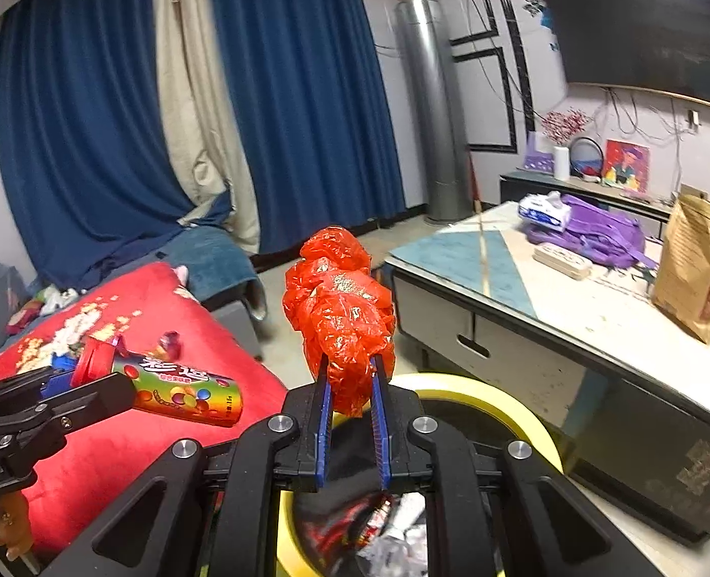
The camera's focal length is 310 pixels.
closest to lens, the point at column 307, row 532 or the point at column 497, row 235 = point at column 307, row 532
the point at column 230, row 222 observed depth (metres) = 1.78
the point at column 309, row 42 depth beyond the point at column 159, row 292 (metres) = 1.04
